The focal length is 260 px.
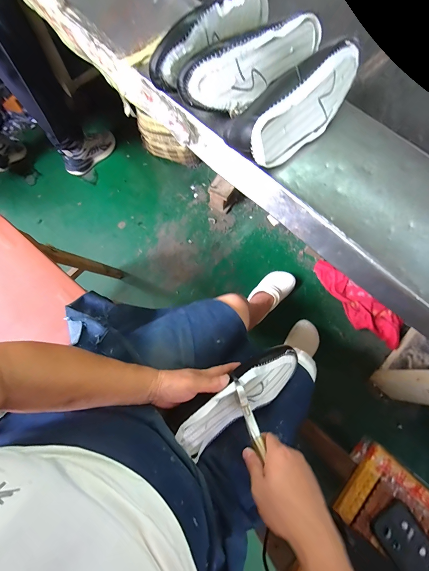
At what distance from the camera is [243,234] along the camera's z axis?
1.198 meters

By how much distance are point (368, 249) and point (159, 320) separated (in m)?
0.403

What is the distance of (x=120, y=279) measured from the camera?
1118 millimetres

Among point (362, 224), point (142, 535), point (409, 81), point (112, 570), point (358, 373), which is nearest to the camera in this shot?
point (112, 570)

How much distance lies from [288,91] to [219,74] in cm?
11.5

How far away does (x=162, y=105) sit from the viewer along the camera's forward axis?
503 mm

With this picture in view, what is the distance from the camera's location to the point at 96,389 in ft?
1.230

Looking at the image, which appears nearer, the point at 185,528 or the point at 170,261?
the point at 185,528

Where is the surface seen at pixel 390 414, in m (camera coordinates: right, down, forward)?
(0.681, 0.500, 1.019)

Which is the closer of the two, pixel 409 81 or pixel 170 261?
pixel 409 81

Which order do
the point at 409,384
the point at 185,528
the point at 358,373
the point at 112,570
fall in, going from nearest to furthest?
the point at 112,570 < the point at 185,528 < the point at 409,384 < the point at 358,373

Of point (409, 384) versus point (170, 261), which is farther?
point (170, 261)

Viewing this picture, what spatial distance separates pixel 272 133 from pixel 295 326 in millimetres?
788

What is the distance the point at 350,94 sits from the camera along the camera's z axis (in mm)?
534

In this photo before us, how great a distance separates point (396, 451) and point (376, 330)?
1.525 ft

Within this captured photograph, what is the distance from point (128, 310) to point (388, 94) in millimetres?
709

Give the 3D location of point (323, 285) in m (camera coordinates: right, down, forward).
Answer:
(0.461, 0.001, 1.117)

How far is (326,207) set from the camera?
0.412m

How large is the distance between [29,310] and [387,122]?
81.1cm

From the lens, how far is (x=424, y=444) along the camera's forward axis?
0.984 meters

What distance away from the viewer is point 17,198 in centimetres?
123.8

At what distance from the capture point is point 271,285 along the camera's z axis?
3.474ft

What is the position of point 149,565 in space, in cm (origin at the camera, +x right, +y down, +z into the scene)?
(-5.9, 25.3, 23.9)
